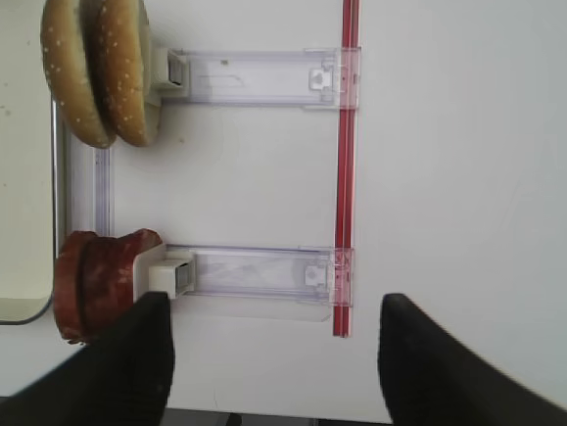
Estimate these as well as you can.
Q: Less than 50 centimeters between the lens and the surface at <361, 119>? (yes/no)
A: Yes
Q: How far do you reckon the surface at <23, 55> is from the surface at <178, 329> in cm?
A: 21.2 centimeters
Q: Is the surface at <336, 84> in excess of 50 centimeters from the lens? (yes/no)
A: No
Q: How far is the surface at <375, 201> from me, looking through this camera in cm?
A: 31.2 centimeters
Q: How far away from the viewer does the surface at <244, 259> sit in cm?
A: 32.1 centimeters
